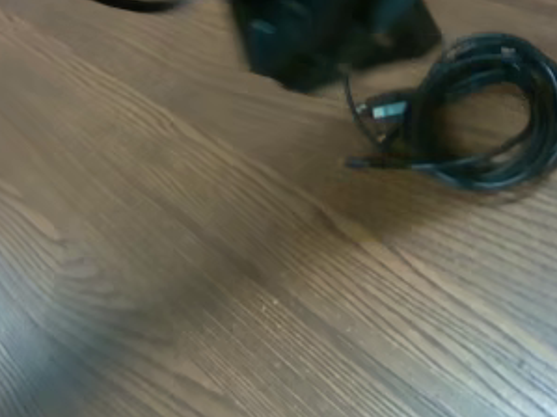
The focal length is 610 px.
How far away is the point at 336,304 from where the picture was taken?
0.439m

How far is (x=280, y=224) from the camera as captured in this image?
0.488 m

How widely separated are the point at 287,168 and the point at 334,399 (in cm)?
19.2

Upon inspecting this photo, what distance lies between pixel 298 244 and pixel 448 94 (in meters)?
0.160

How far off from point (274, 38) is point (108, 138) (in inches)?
16.47

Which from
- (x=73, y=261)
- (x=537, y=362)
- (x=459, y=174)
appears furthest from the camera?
(x=73, y=261)

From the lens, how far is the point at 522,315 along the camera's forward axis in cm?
37.5

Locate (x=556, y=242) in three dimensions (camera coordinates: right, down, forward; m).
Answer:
(0.178, 0.022, 0.383)

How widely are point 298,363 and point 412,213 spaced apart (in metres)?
0.137

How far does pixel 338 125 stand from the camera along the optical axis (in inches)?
19.58

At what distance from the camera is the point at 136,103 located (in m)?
0.627

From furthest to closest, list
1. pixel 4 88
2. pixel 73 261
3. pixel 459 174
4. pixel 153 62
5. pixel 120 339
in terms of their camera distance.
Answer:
pixel 4 88, pixel 153 62, pixel 73 261, pixel 120 339, pixel 459 174

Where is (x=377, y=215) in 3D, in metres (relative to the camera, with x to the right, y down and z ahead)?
(0.074, 0.005, 0.450)

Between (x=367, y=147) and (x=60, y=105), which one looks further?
(x=60, y=105)

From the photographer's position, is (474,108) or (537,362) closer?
(537,362)

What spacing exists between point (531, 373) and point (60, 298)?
421 mm

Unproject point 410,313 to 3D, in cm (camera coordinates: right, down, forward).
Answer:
(9.1, 7.2, 40.9)

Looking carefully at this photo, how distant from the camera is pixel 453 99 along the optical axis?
1.497ft

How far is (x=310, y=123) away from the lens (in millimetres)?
512

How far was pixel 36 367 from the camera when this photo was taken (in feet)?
1.827

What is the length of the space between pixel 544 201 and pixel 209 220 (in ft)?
0.878

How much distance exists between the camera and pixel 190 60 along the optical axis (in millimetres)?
612
